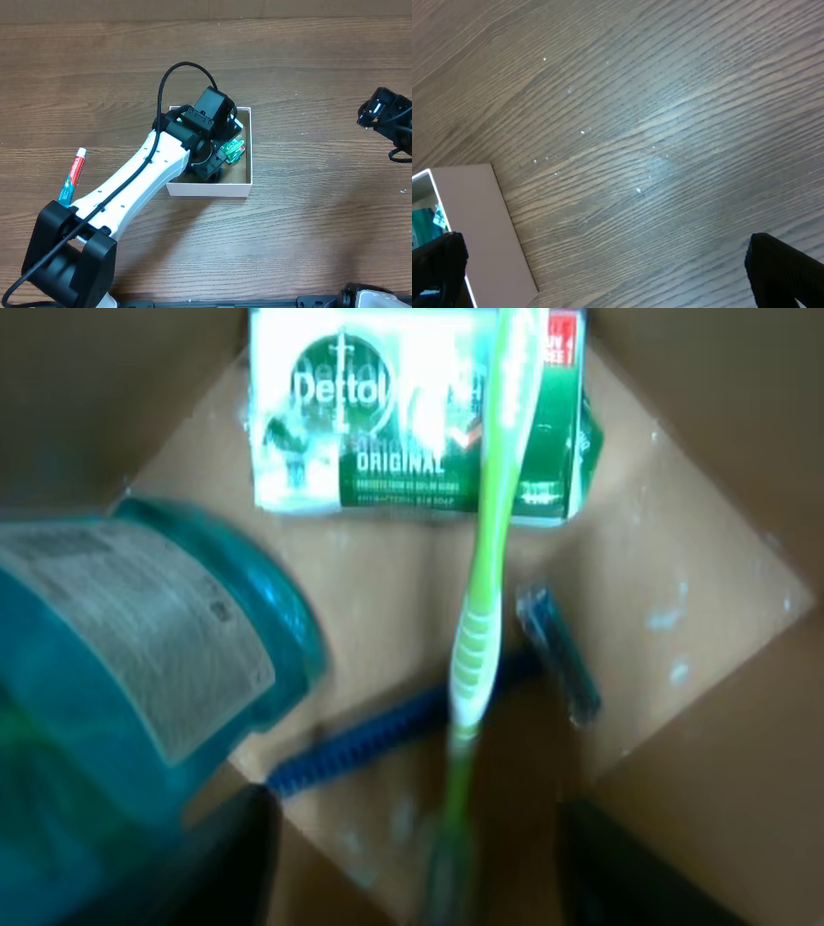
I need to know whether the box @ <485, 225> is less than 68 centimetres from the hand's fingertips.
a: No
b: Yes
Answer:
b
